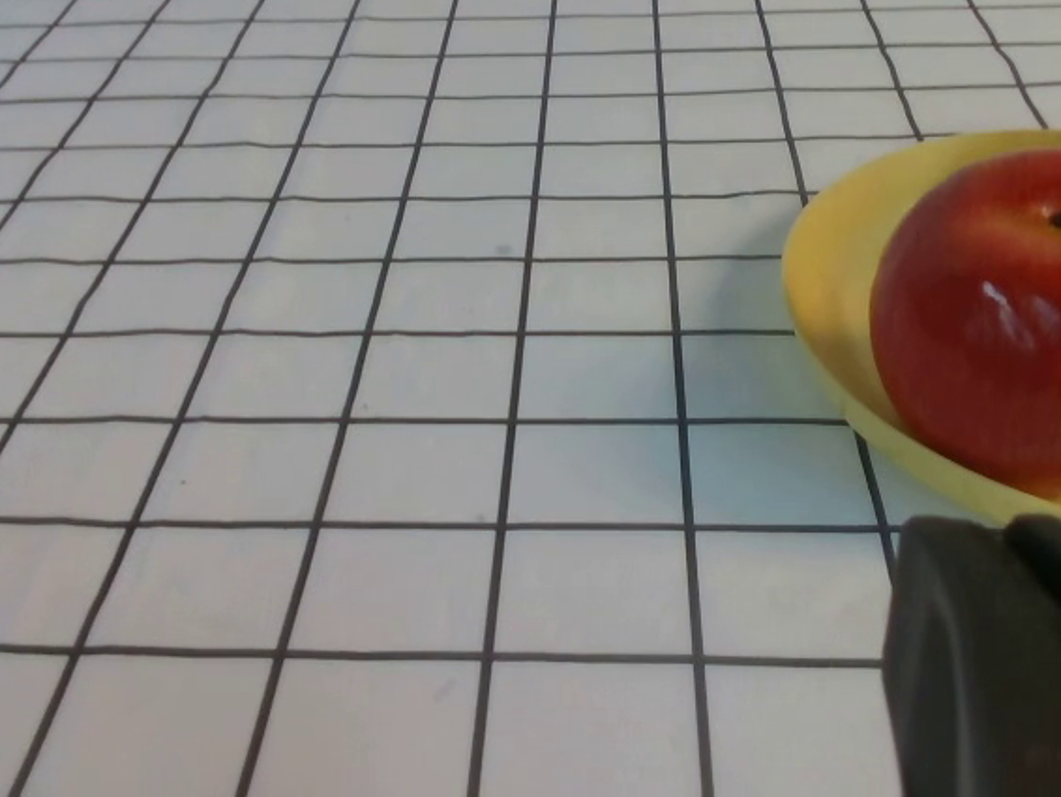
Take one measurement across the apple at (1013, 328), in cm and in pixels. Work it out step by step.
Real size ≈ 7.8 cm
Opposite edges: (1013, 154), (1013, 484)
Size in pixels = 484 − 154 = 330 px
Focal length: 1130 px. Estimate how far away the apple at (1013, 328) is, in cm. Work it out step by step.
Distance from the camera = focal length × real size / size in pixels = 1130 × 7.8 / 330 = 26.7 cm
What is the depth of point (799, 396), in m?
0.32
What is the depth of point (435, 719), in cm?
25.1
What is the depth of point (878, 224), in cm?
37.5
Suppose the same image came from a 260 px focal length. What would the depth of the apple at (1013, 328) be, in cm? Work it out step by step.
Distance from the camera = focal length × real size / size in pixels = 260 × 7.8 / 330 = 6.1 cm
